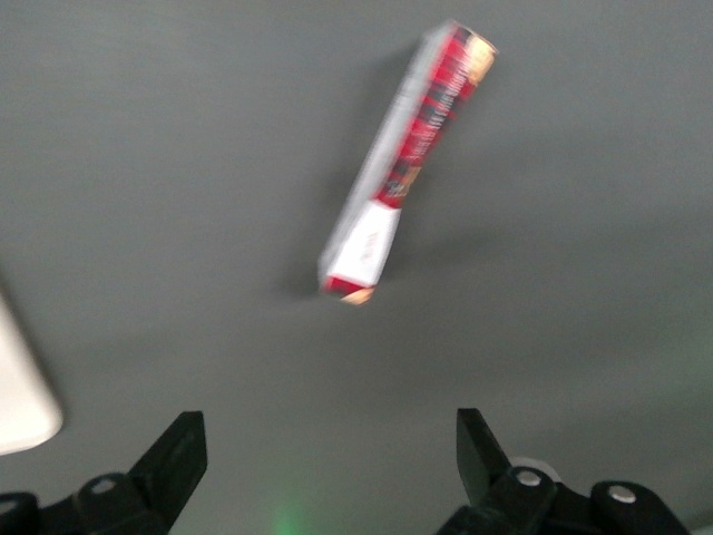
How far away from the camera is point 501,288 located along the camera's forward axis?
46.8cm

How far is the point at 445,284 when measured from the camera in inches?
18.02

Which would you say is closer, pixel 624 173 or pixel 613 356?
pixel 624 173

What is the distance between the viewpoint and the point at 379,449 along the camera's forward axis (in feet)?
1.772

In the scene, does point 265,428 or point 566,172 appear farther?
point 265,428

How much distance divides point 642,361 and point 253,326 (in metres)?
0.471

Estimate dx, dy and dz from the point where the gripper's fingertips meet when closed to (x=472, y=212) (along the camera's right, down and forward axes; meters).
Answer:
(0.123, -0.112, 0.261)

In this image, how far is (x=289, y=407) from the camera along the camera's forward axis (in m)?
0.502

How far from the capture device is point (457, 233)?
1.421ft

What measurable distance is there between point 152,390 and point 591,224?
0.503 meters

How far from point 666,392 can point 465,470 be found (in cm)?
56.7

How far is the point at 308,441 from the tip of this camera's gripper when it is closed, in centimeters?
39.5

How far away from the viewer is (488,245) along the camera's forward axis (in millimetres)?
444

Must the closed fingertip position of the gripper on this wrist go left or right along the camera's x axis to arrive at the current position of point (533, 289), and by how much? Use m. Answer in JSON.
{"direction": "right", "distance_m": 0.202}

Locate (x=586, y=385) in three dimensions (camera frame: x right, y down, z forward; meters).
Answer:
(0.284, 0.140, 0.538)

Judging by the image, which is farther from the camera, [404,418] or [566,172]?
[404,418]

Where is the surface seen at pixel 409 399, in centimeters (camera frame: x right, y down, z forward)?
(5.9, 15.0, 51.5)

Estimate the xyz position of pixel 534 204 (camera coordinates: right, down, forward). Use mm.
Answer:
(174, -68, 429)

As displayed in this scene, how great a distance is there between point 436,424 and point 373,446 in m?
0.083

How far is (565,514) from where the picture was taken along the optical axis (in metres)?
0.096

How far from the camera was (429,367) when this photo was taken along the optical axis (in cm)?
50.0

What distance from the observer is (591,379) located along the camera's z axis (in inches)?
21.02

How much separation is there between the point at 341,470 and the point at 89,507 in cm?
49.5

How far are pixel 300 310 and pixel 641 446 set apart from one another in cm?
51.2

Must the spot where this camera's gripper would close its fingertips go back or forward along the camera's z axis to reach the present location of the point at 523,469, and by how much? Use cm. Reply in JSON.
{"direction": "back", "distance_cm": 5.8}
